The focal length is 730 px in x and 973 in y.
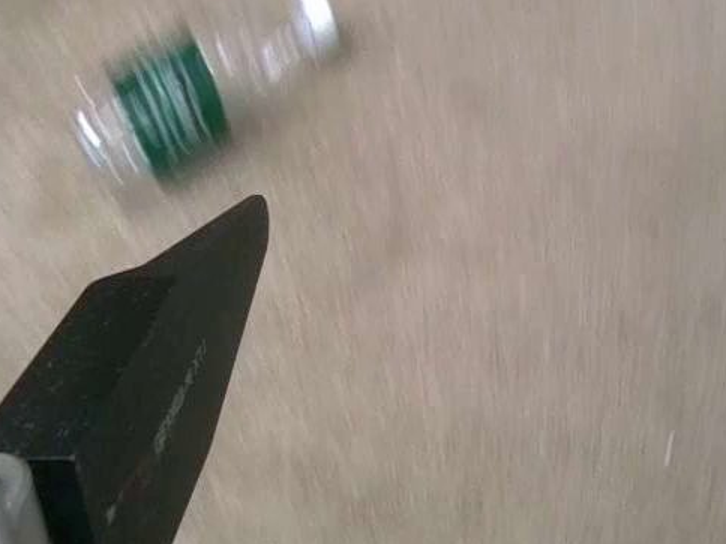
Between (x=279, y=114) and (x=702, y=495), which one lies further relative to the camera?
(x=279, y=114)

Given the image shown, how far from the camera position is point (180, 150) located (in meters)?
0.493

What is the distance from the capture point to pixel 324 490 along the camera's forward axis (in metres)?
0.388

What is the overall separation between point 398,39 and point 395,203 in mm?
121

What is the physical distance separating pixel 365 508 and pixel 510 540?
74mm

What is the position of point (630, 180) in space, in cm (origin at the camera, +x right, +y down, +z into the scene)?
(16.8, -4.3, 43.6)

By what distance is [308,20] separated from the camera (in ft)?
1.710

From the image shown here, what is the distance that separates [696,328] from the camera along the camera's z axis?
38.2cm

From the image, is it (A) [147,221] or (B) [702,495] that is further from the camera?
(A) [147,221]

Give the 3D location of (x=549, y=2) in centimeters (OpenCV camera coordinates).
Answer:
(14.0, -15.2, 52.4)

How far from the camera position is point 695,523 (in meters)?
0.338

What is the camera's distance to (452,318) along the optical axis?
1.373 feet

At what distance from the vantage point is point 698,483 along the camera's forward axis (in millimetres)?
345

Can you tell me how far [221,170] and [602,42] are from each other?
10.72 inches

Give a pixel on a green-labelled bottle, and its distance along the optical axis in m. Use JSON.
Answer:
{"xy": [180, 105], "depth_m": 0.481}

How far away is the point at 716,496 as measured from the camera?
0.340 metres

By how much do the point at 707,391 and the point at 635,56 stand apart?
0.662ft
